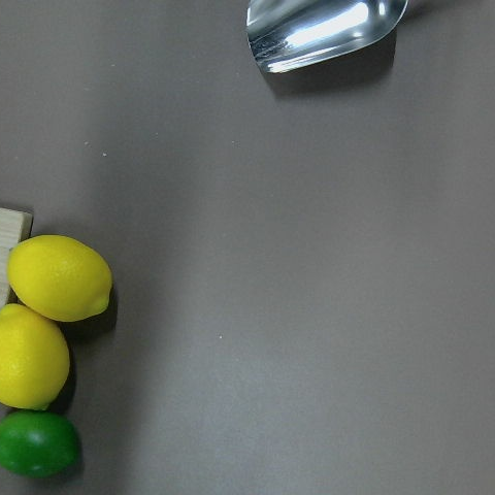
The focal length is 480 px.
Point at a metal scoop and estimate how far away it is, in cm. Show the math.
Pixel: (292, 33)
Edges: (248, 36), (385, 36)
Apparent size = 385 − 248 = 137 px
Real size ≈ 12.3 cm
Depth = focal length × real size / apparent size = 480 × 12.3 / 137 = 43.1 cm
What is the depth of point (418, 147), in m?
0.449
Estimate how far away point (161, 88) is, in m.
0.443
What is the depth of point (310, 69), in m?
0.448
